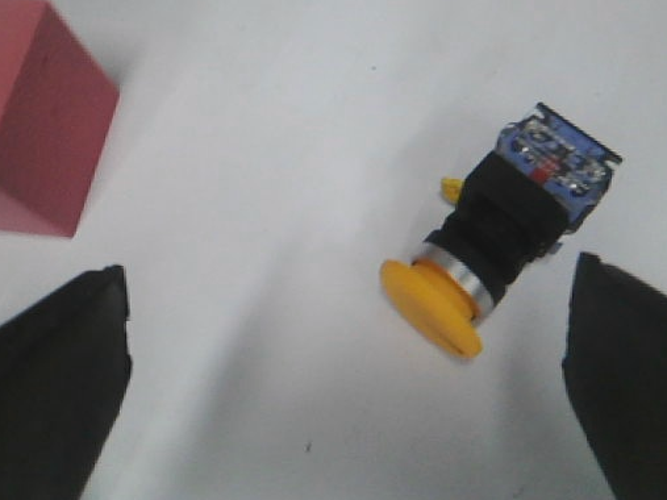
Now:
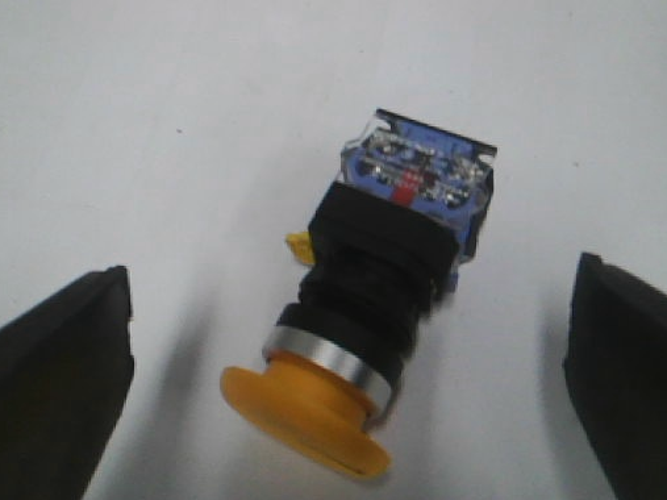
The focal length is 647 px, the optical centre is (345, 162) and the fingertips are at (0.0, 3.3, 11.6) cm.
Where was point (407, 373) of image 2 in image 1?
[507, 298]
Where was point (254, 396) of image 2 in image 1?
[402, 283]
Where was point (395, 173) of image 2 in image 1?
[539, 157]
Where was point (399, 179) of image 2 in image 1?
[540, 162]
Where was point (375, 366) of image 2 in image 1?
[487, 287]
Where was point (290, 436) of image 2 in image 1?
[416, 315]
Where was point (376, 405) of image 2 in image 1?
[481, 313]
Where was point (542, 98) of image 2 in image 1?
out of view
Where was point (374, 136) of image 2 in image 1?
[529, 122]
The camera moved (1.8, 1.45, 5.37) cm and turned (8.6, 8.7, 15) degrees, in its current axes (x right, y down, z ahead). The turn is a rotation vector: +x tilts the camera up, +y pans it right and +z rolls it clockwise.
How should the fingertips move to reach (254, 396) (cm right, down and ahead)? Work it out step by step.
Same point in image 1: (402, 283)
Lens distortion: small
With the camera's turn undone = (402, 283) rotated by (-8.6, -8.7, -15) degrees = (348, 378)
Shift in x = 348 - 254 = 94 px
Pixels from centre = 348 - 345 = 3 px
Depth = (focal length * move right - pixels from centre * move ahead) / shift = (647 * 1.8 - 3 * 5.37) / 94 = (1164.6 - 16.11) / 94 = 1148.49 / 94 = 12.2 cm
Right of the camera = (x - centre x) * depth / focal length = (254 - 345) * 12.2 / 647 = -1.7 cm
Down from the camera = (y - centre y) * depth / focal length = (396 - 162) * 12.2 / 647 = 4.4 cm
Offset = (right, down, depth) - fingertips = (-1.7, 4.4, 12.2) - (0.0, 3.3, 11.6) = (-1.7, 1.1, 0.6) cm
If I closed now, would that point be between the fingertips? maybe
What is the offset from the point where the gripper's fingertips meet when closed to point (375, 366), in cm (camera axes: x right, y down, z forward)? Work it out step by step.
Same point in image 1: (487, 287)
Lens distortion: small
With the camera's turn undone = (487, 287) rotated by (-8.6, -8.7, -15) degrees = (431, 357)
Shift in x = 431 - 375 = 56 px
Pixels from centre = 431 - 345 = 86 px
Depth = (focal length * move right - pixels from centre * move ahead) / shift = (647 * 1.8 - 86 * 5.37) / 56 = (1164.6 - 461.82) / 56 = 702.78 / 56 = 12.5 cm
Right of the camera = (x - centre x) * depth / focal length = (375 - 345) * 12.5 / 647 = 0.6 cm
Down from the camera = (y - centre y) * depth / focal length = (366 - 162) * 12.5 / 647 = 3.9 cm
Offset = (right, down, depth) - fingertips = (0.6, 3.9, 12.5) - (0.0, 3.3, 11.6) = (0.6, 0.6, 0.9) cm
If I closed now, would that point be between the fingertips? maybe
